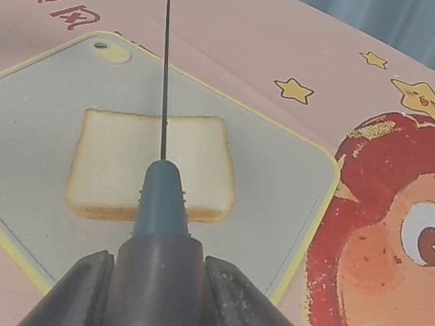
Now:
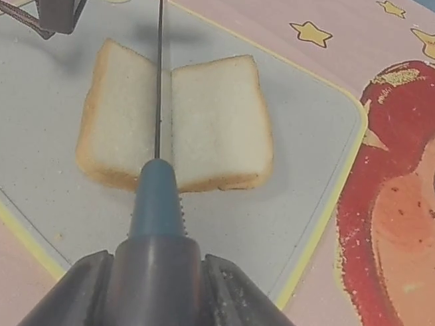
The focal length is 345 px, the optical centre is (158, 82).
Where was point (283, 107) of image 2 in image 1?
[263, 165]
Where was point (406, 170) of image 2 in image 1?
[374, 220]
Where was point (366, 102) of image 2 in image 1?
[340, 157]
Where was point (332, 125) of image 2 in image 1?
[306, 179]
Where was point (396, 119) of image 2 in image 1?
[368, 172]
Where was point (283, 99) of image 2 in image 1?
[264, 157]
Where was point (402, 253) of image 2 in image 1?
[365, 295]
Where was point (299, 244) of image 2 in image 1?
[270, 288]
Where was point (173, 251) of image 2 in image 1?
on the gripper
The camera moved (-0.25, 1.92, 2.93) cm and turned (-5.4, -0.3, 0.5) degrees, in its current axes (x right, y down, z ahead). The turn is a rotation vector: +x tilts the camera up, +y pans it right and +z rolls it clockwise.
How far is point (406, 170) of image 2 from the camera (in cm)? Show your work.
Same point in image 1: (374, 220)
Lens distortion: too large to triangulate
Depth by eye ≈ 17.7 cm
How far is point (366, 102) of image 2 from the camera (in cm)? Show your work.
Same point in image 1: (340, 157)
Lens distortion: too large to triangulate
Depth by eye ≈ 21.9 cm
